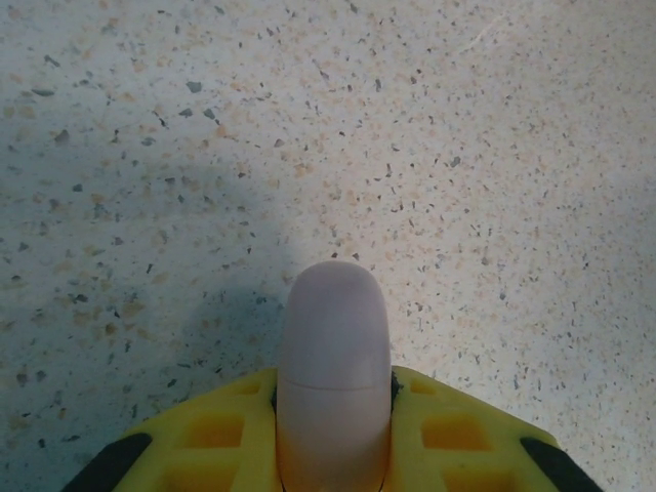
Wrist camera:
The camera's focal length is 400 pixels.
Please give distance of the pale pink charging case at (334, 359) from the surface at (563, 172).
~20.3 cm
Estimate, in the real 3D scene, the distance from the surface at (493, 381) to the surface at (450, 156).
~9.4 cm
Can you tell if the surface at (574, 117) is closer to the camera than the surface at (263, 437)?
no
